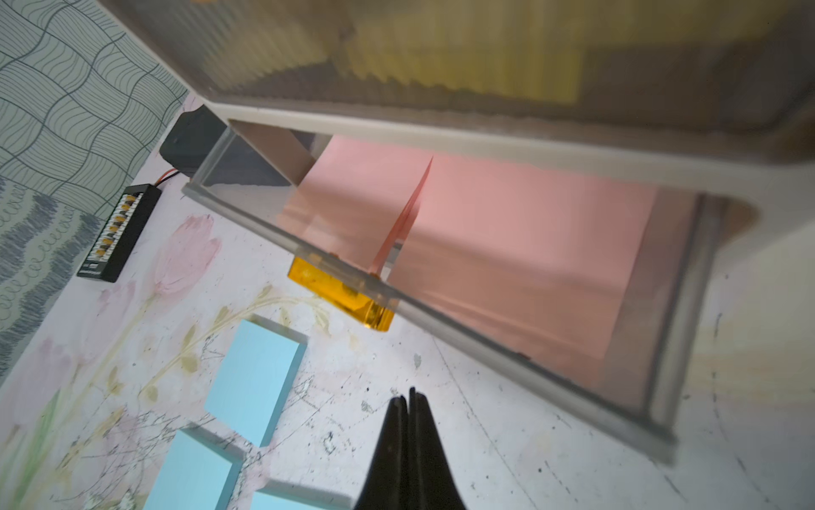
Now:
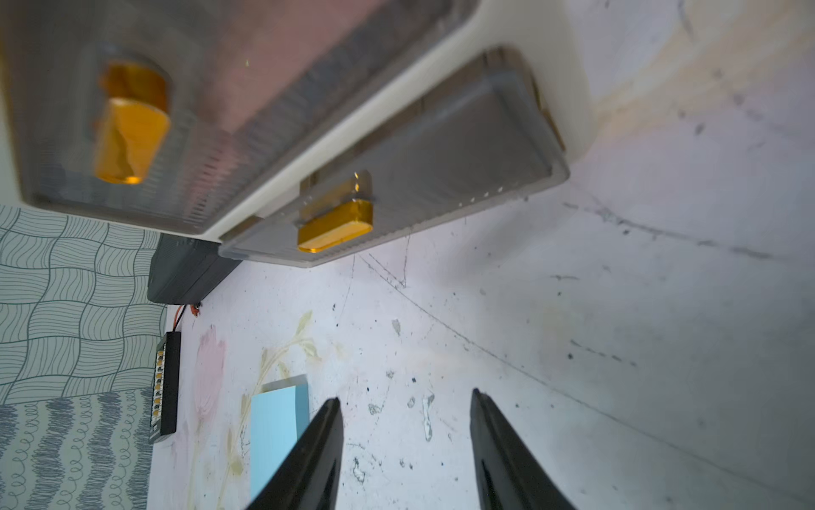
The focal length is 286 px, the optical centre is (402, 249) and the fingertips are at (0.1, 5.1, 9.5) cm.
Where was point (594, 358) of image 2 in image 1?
[554, 481]
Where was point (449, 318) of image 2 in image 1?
[465, 387]
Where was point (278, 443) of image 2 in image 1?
[260, 378]
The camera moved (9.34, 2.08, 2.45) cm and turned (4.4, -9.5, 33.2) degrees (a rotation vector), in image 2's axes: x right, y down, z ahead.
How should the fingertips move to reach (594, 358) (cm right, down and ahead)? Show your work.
Match in image 1: (554, 481)
Lens distortion: small, but non-square pixels can throw off triangulation
Depth by eye: about 11.0 cm
Right of the camera: about 7.4 cm
Down from the camera: about 3.9 cm
Offset = (right, down, depth) - fingertips = (7.4, 3.9, 11.0) - (0.1, 5.1, 9.5) = (7.3, -1.2, 1.5) cm
Is that point where the fingertips would close? no
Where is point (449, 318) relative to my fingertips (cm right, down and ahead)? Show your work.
Match in image 1: (465, 387)
Lens distortion: small
With the camera's turn undone = (465, 387) rotated by (-4.4, 9.5, -33.2) degrees = (599, 347)
Shift in x = 599 - 449 = 150 px
Pixels from centre = 599 - 402 = 197 px
Depth = (focal length * move right - pixels from centre * move ahead) / shift = (286 * 9.34 - 197 * 2.45) / 150 = (2671.24 - 482.65) / 150 = 2188.59 / 150 = 14.6 cm
Right of the camera: about 2.4 cm
Down from the camera: about 3.3 cm
Offset = (right, down, depth) - fingertips = (2.4, 3.3, 14.6) - (0.1, 5.1, 9.5) = (2.3, -1.8, 5.1) cm
Is that point where the fingertips would close? no
